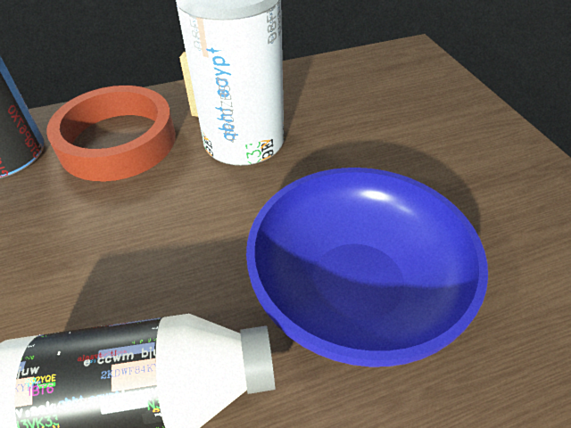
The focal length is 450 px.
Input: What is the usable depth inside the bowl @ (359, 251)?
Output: 3.3 cm
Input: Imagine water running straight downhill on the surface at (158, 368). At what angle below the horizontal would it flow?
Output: 20°
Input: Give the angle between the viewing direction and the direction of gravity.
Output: 42°
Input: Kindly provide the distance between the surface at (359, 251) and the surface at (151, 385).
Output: 15.4 cm
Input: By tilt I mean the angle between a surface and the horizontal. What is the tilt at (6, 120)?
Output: 90°
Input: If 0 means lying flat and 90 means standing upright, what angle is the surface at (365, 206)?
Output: 37°
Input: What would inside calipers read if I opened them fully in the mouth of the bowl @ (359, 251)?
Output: 12.4 cm
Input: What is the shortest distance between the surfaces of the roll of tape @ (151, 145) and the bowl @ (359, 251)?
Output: 11.8 cm
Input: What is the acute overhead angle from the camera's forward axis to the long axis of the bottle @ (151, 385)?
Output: 82°
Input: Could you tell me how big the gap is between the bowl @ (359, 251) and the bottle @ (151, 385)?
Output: 0.5 cm
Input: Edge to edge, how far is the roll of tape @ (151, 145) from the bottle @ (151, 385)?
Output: 14.5 cm
